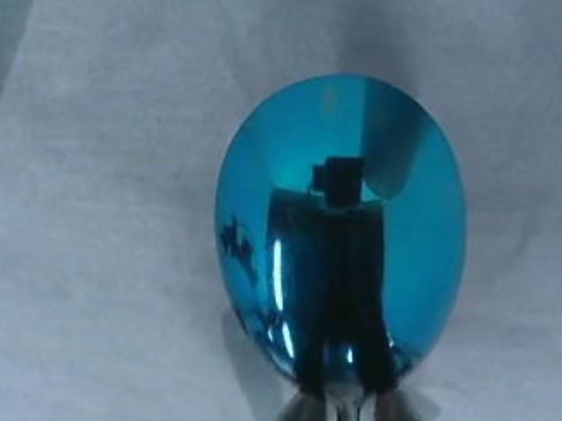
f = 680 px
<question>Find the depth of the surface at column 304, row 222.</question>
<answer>115 mm.</answer>
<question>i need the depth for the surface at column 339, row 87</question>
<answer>115 mm.</answer>
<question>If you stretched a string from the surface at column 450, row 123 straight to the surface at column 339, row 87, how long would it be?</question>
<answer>25 mm.</answer>
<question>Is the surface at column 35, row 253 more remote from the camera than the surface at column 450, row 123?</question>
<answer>Yep.</answer>
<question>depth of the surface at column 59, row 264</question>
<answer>155 mm.</answer>
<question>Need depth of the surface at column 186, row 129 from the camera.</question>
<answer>134 mm.</answer>
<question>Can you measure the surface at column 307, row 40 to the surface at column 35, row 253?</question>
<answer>76 mm.</answer>
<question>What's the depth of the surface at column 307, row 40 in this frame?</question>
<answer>123 mm.</answer>
